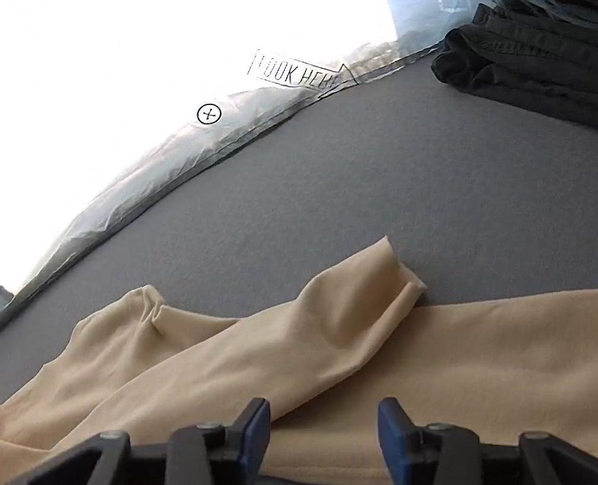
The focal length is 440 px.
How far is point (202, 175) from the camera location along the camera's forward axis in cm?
52.4

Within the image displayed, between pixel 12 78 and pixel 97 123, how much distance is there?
0.121m

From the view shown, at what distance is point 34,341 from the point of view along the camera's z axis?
43.9cm

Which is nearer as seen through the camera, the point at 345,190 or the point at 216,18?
the point at 345,190

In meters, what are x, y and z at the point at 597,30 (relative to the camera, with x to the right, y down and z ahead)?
(0.227, -0.177, 0.261)

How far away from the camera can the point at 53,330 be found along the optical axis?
1.419 feet

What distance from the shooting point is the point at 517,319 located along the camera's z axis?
0.210m

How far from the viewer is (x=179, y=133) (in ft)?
1.758

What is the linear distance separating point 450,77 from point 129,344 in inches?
15.76

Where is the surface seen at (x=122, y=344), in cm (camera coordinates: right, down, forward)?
(-14.7, 8.0, 33.8)

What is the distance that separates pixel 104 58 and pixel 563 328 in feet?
1.622

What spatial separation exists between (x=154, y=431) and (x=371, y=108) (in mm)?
393

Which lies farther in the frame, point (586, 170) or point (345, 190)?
point (345, 190)

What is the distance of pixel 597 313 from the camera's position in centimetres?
19.0

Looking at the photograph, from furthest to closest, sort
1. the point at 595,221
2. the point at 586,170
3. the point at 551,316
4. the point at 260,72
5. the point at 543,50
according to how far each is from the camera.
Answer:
the point at 260,72
the point at 543,50
the point at 586,170
the point at 595,221
the point at 551,316

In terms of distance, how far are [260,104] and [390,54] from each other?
0.179 m

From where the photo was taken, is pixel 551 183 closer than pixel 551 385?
No

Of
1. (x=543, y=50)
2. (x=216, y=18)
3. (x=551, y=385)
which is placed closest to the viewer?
(x=551, y=385)

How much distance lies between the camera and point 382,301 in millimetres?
243

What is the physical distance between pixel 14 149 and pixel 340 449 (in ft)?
1.564

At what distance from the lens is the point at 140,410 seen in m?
0.223

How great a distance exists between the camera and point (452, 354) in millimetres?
216

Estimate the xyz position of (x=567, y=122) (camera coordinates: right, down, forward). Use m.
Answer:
(0.229, -0.112, 0.325)
